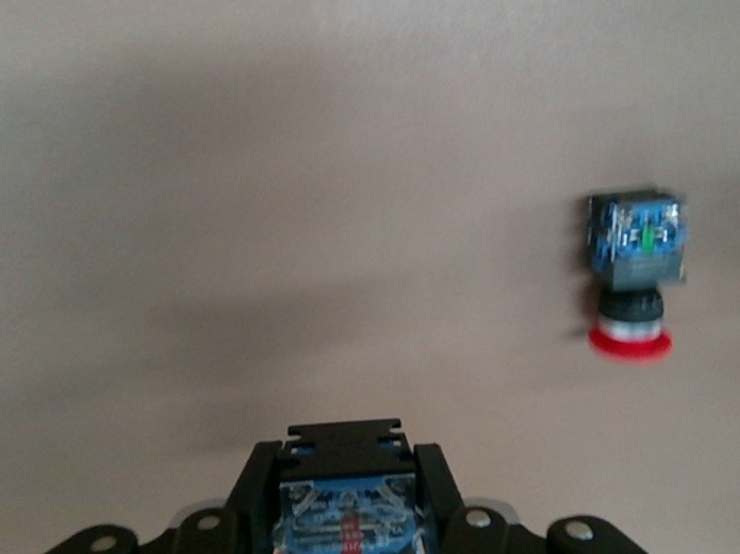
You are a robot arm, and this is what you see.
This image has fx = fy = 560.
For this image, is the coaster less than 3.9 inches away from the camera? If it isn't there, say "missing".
missing
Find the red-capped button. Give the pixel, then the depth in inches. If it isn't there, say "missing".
(x=630, y=279), 9.5 inches
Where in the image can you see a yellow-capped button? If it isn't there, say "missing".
missing
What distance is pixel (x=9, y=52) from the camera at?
roughly 8.7 inches
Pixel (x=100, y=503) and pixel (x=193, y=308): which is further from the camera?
pixel (x=100, y=503)
